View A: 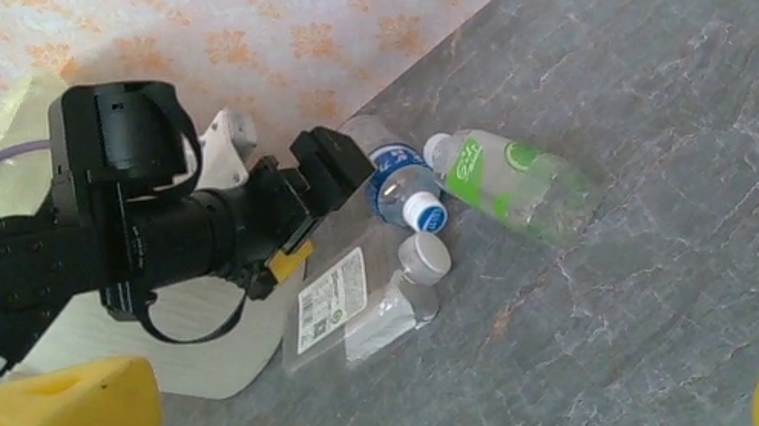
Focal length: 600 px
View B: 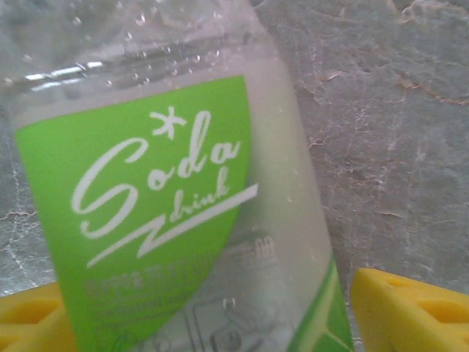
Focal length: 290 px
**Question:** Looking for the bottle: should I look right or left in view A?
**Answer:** right

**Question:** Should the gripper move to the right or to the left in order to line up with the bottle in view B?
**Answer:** left

